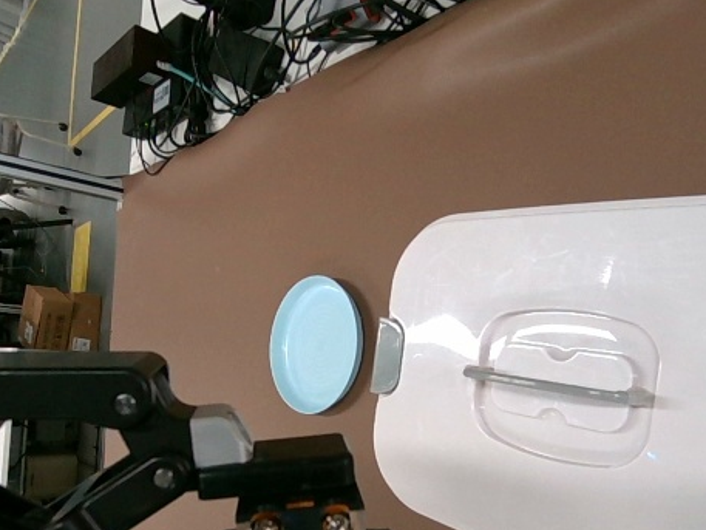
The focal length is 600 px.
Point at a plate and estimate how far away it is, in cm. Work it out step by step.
Position in the image: (317, 334)
Edge pixels: (315, 275), (315, 413)
Span in the image = 413 - 275 = 138 px
Physical span ≈ 18.3 cm
Distance = focal length · physical span / span in the image = 600 · 18.3 / 138 = 79.6 cm
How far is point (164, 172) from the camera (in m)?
1.225
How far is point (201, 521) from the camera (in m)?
1.000
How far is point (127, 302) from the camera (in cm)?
132.5
